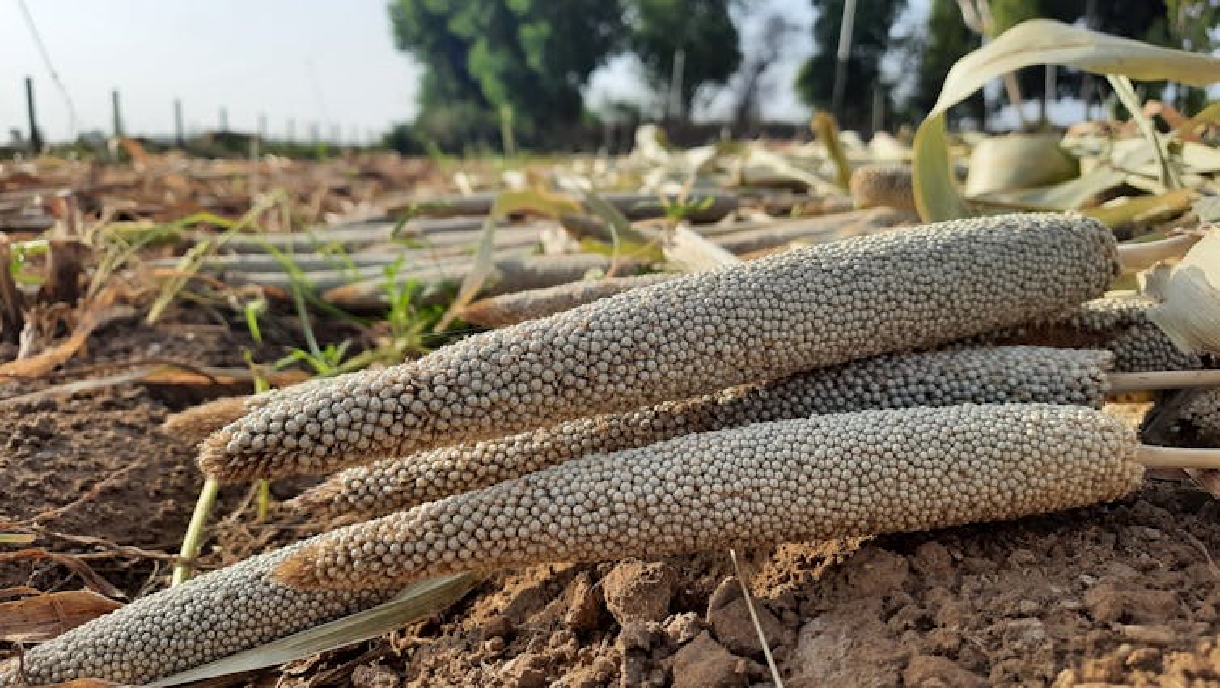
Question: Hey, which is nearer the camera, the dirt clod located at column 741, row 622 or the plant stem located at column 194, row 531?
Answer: the dirt clod

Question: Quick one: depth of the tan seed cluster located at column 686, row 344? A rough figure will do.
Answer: 30 centimeters

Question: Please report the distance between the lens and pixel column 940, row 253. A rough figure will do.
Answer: 33 centimeters

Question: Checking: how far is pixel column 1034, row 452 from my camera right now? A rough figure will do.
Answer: 29 centimeters

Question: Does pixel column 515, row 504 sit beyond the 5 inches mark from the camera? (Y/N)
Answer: Y

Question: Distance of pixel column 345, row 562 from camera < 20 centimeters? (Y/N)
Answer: N

